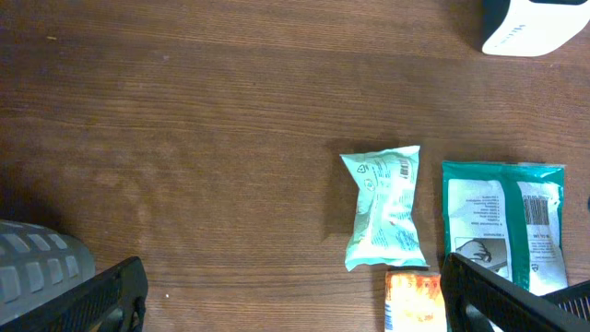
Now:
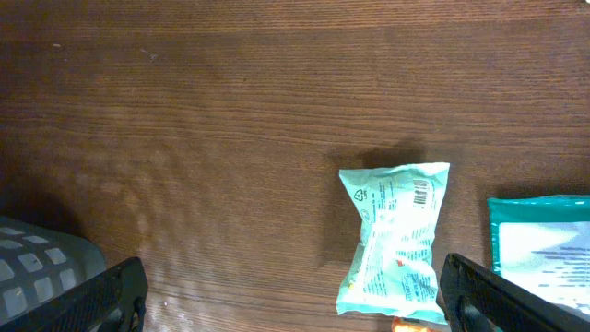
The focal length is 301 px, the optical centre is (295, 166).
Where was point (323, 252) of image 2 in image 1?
[325, 226]
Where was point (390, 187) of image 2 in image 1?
[383, 162]
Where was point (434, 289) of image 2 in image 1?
[417, 242]
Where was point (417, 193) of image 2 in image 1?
[402, 166]
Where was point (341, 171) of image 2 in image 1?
[341, 155]
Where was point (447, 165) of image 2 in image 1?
[418, 148]
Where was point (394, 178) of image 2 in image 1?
[382, 158]
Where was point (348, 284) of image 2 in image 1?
[357, 241]
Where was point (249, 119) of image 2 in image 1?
[258, 116]
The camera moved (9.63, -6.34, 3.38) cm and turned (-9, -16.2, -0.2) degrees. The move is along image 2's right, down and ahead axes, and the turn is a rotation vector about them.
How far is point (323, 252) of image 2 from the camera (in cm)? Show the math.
Match in image 1: (325, 226)
Lens distortion: small
Corrected for the turn = (325, 226) rotated by (9, 16.2, 0.2) degrees = (414, 180)
Parallax in x = 414 - 323 = 91 px
Pixels from centre = 414 - 295 = 119 px
Depth = (focal length × move right - pixels from centre × move ahead) / parallax = (301 × 9.63 - 119 × 3.38) / 91 = (2898.63 - 402.22) / 91 = 2496.41 / 91 = 27.4 cm
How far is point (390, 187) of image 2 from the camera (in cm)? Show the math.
Match in image 1: (383, 162)
Lens distortion: small
Corrected for the turn = (383, 162) rotated by (9, 16.2, 0.2) degrees = (489, 110)
Parallax in x = 489 - 390 = 99 px
Pixels from centre = 489 - 295 = 194 px
Depth = (focal length × move right - pixels from centre × move ahead) / parallax = (301 × 9.63 - 194 × 3.38) / 99 = (2898.63 - 655.72) / 99 = 2242.91 / 99 = 22.7 cm
